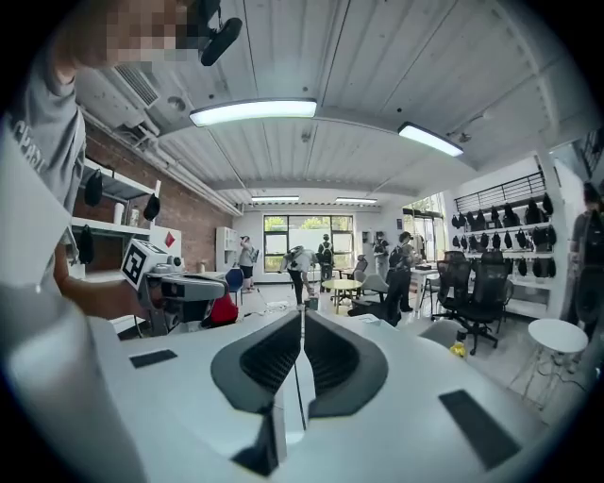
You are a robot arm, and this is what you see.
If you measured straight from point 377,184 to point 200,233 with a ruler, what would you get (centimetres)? 464 centimetres.
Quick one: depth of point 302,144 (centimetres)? 205 centimetres.
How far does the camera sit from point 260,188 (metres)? 3.17 metres.
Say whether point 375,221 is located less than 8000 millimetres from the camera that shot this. Yes.
